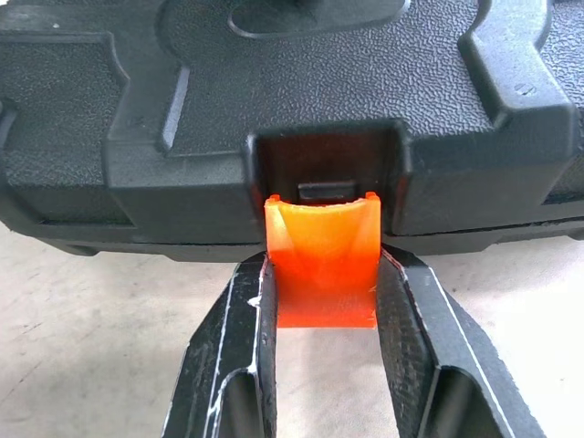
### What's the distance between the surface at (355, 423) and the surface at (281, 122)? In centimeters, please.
8.9 cm.

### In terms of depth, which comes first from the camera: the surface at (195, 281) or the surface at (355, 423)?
The surface at (355, 423).

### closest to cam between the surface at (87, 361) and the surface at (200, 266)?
The surface at (87, 361).

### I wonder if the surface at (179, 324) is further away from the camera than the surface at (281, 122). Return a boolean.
True

